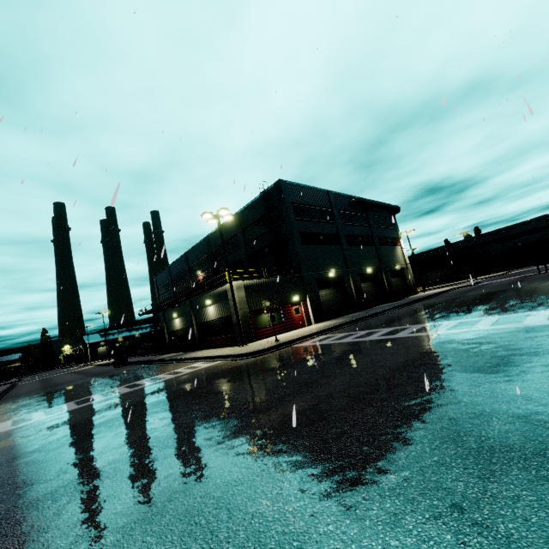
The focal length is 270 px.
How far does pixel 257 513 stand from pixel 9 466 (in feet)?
21.9

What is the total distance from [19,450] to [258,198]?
2765cm

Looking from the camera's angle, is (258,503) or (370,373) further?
(370,373)

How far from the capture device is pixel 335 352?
1064 cm

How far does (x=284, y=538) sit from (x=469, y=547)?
4.72 feet

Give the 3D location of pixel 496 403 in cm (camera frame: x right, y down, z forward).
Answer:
(320, 186, 396)

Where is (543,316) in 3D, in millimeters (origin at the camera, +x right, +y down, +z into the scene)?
(8656, 1367, 8836)

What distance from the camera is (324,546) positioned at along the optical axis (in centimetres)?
225

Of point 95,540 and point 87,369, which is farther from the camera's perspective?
point 87,369

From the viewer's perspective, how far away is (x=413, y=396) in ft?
15.9

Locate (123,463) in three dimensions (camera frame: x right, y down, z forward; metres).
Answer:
(-2.62, 3.29, 4.77)

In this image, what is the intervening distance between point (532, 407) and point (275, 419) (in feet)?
12.8

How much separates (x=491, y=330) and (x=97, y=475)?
10593 mm

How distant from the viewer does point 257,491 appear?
3.16 meters

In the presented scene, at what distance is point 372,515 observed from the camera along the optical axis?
2.45 meters

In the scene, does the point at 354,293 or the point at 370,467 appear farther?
the point at 354,293

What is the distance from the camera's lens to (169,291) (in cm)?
5234

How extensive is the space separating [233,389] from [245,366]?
3856 millimetres

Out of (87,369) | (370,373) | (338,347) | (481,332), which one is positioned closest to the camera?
(370,373)

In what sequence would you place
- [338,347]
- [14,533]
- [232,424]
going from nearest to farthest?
[14,533] → [232,424] → [338,347]

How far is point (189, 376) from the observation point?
13117 mm

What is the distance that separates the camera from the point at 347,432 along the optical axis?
4.08m

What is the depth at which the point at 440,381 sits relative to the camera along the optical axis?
5297 mm
